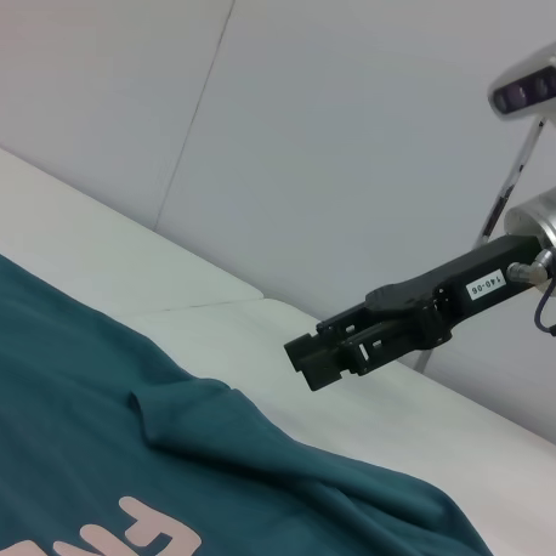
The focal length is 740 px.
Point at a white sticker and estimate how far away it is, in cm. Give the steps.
Location: (493, 279)
Opposite edges: (468, 293), (503, 276)
Span in the image = √((503 - 468)² + (293 - 276)²) = 39 px
Physical span ≈ 2.3 cm
Depth = focal length · physical span / span in the image = 740 · 2.3 / 39 = 43.6 cm
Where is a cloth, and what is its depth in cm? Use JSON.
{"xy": [24, 442], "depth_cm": 38.5}
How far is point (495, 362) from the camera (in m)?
0.790
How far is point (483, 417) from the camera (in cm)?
74.8
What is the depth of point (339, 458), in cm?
47.0
